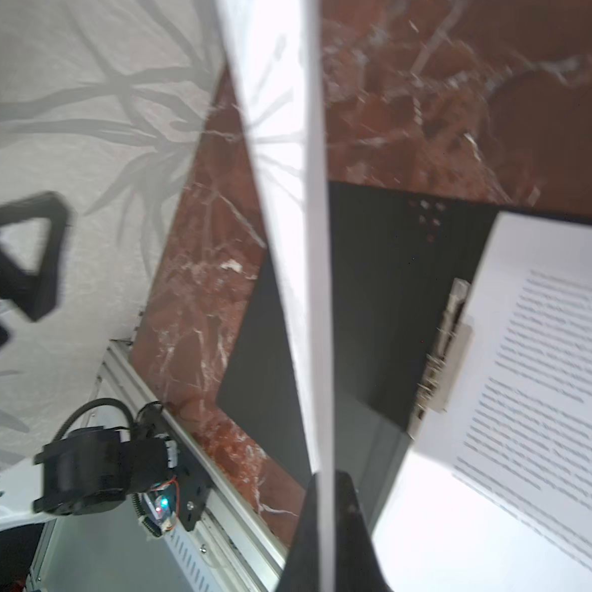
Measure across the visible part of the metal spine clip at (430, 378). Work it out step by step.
Real span ≈ 13.4 cm
Opposite edges: (412, 437), (461, 279)
Span in pixels = √((461 - 412)² + (437 - 279)²) = 165 px
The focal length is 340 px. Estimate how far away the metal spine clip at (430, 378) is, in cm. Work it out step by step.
Depth = focal length · real span / span in pixels = 340 · 13.4 / 165 = 27.6 cm
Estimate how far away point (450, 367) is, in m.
0.283
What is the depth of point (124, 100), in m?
0.599
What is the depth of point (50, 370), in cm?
64.2
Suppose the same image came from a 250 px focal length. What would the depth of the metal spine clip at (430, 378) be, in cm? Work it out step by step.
Depth = focal length · real span / span in pixels = 250 · 13.4 / 165 = 20.3 cm
